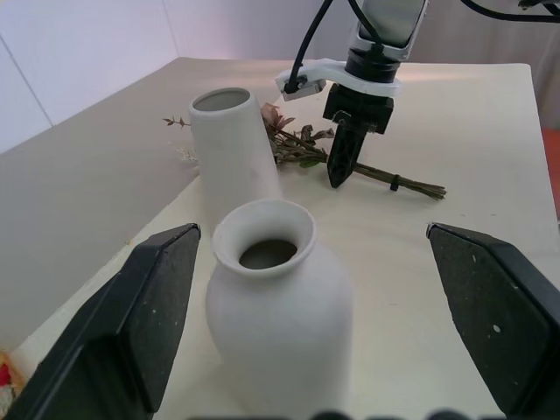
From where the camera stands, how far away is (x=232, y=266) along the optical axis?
0.140 meters

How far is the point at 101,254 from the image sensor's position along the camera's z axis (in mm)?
348

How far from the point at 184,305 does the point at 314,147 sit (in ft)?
1.282

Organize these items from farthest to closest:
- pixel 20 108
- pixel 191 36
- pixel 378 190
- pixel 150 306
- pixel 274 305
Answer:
pixel 191 36 > pixel 20 108 > pixel 378 190 > pixel 274 305 > pixel 150 306

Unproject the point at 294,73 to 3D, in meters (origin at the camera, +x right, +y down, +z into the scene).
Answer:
(0.012, -0.129, 0.320)

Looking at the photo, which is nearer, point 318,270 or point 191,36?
point 318,270

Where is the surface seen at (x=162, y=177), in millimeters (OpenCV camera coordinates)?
(-153, -44, 443)

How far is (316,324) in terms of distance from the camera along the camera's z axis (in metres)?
0.149

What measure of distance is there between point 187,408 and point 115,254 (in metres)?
0.184

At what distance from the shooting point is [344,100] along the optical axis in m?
0.329

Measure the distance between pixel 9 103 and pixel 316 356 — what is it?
2.138 ft

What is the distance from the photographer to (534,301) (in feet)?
0.199

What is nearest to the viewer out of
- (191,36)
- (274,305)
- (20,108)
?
(274,305)

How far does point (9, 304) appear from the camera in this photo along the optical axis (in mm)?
309

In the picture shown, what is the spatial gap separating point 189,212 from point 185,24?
69.5 cm

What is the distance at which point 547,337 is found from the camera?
0.061m

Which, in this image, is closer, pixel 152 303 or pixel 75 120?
pixel 152 303

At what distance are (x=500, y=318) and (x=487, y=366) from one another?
0.046 feet

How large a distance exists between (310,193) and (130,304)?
331mm

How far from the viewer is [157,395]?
0.068 meters

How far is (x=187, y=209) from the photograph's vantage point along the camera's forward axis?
38.5 cm

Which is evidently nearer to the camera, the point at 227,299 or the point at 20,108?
the point at 227,299

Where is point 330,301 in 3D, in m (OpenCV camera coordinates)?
(0.022, 0.040, 0.154)
